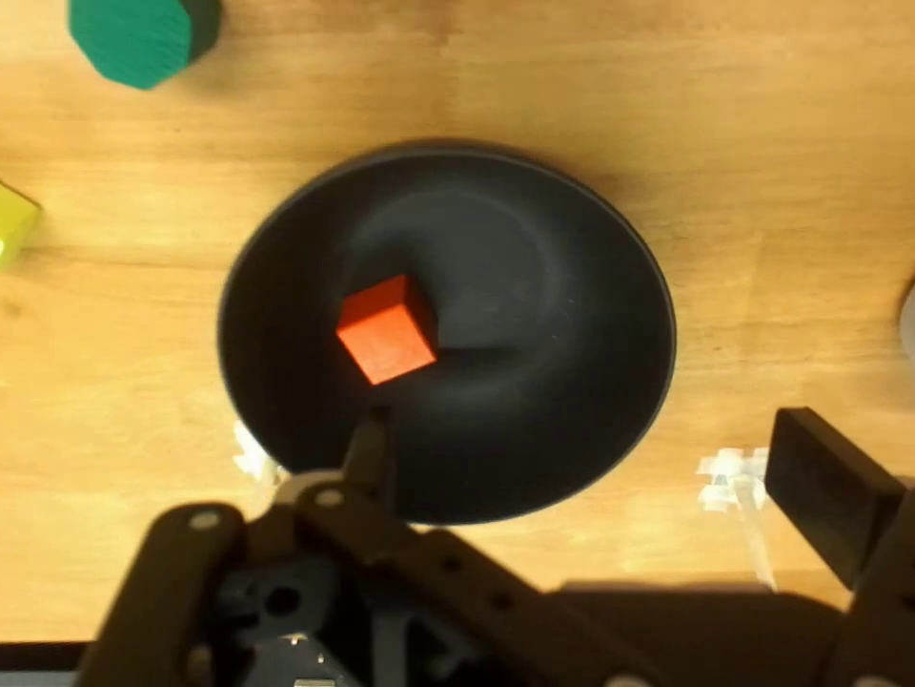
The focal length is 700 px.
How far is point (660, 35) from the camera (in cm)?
25.6
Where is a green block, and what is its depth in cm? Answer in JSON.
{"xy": [137, 38], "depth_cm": 22.1}
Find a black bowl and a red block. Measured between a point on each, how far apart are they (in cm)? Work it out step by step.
Black bowl: pixel (530, 287), depth ≈ 31.1 cm
Red block: pixel (387, 336), depth ≈ 28.3 cm
Offset across the image ≈ 6.5 cm
Depth offset = 31.1 - 28.3 = 2.8 cm
Straight-line distance = √(offset across the image² + depth offset²) = √(6.5² + 2.8²) = 7.1 cm
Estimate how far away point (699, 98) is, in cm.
26.9
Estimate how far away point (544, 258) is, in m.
0.303
